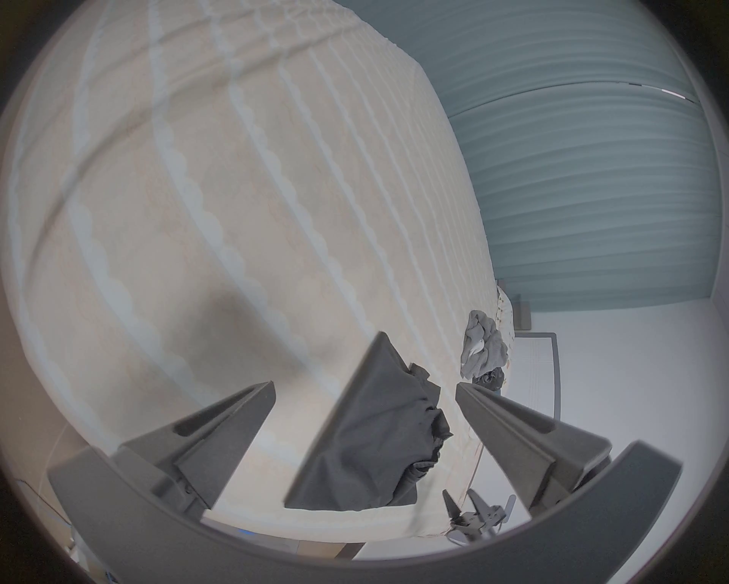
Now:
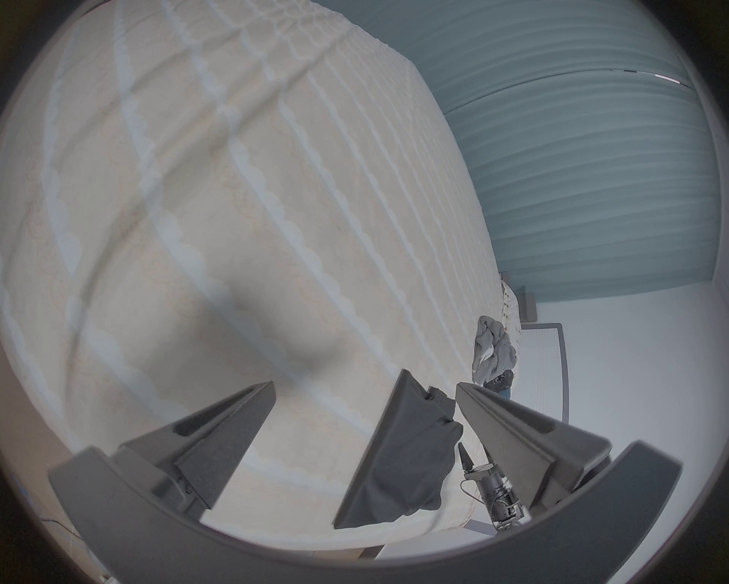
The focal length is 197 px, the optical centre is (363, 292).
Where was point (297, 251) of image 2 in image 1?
[273, 177]
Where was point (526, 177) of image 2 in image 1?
[526, 183]
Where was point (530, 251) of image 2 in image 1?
[528, 258]
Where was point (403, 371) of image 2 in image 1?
[380, 333]
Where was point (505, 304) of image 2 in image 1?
[499, 308]
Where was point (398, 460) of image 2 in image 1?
[367, 437]
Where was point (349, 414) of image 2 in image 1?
[308, 361]
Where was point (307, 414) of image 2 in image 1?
[255, 343]
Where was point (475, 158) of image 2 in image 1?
[476, 162]
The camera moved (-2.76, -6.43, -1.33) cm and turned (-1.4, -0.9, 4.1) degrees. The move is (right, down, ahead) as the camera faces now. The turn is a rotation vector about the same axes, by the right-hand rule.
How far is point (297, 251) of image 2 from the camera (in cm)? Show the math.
Same point in image 1: (273, 177)
Lens distortion: too large to triangulate
Depth by eye ≈ 16.2 cm
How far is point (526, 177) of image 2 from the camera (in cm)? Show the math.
Same point in image 1: (526, 183)
Lens distortion: too large to triangulate
Depth by eye ≈ 95.9 cm
